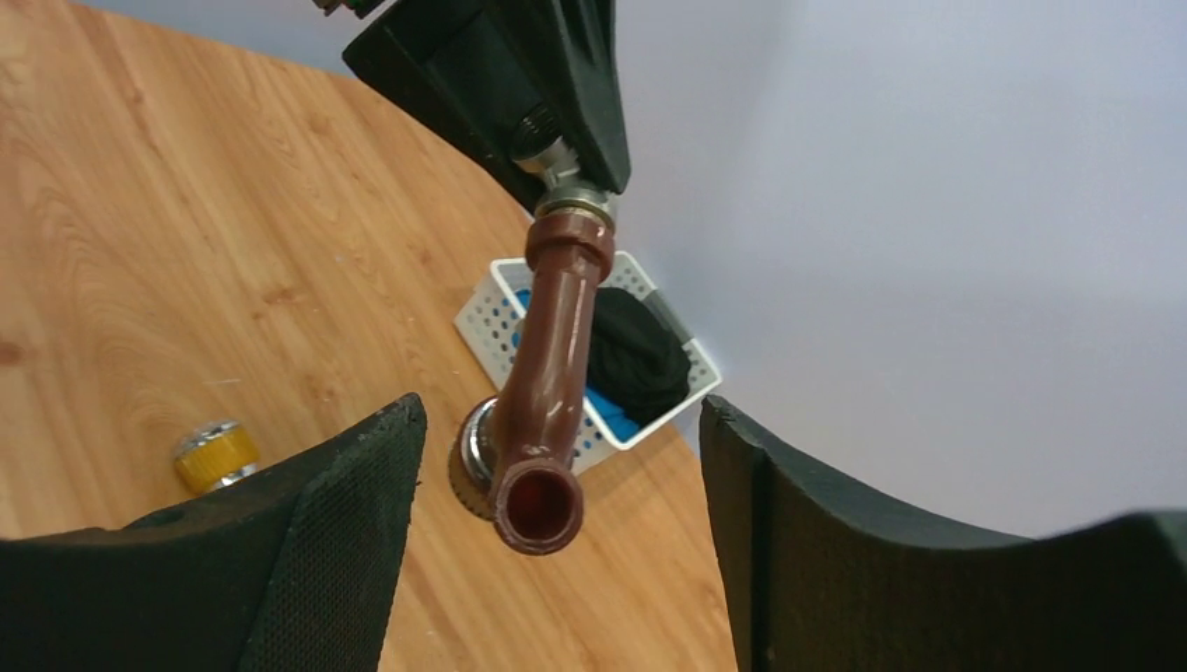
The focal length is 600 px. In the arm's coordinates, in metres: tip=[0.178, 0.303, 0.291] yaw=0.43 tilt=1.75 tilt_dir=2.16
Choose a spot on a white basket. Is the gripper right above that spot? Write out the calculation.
White basket: pixel (487, 321)
Spot straight below the gripper: (564, 411)
Offset right in the picture: about 0.075 m (measured parallel to the ground, though from here the point appears left of the landing spot)
Offset up in the picture: about 0.355 m
Picture right, in the arm's axes = (cos(yaw), sin(yaw)) = (cos(0.43), sin(0.43)) = (0.909, 0.417)
Picture up, in the arm's axes = (-sin(yaw), cos(yaw)) = (-0.417, 0.909)
Move = offset right * picture right + offset up * picture up = 0.075 * (0.909, 0.417) + 0.355 * (-0.417, 0.909) = (-0.080, 0.354) m
Target = tip + move = (0.178, 0.303) + (-0.080, 0.354) = (0.098, 0.657) m
Length of the move = sqrt((-0.080)^2 + 0.354^2) = 0.363 m
Lined up (within 0.02 m)? 0.363 >= 0.02, so no
